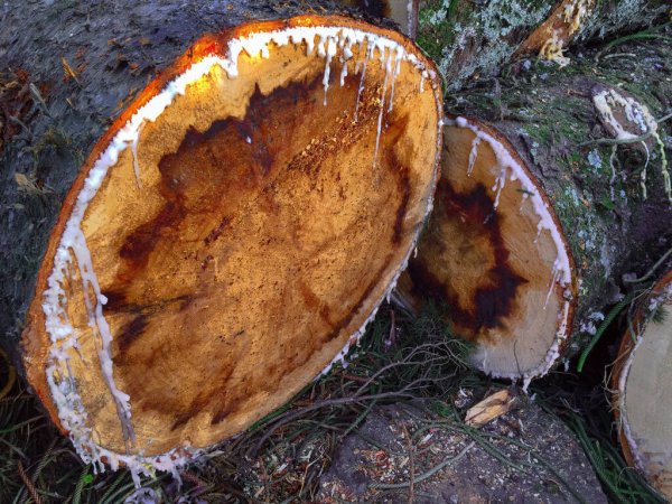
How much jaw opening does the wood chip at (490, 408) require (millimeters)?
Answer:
It measures about 28mm.
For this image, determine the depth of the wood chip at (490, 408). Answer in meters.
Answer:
Looks like 1.251m.
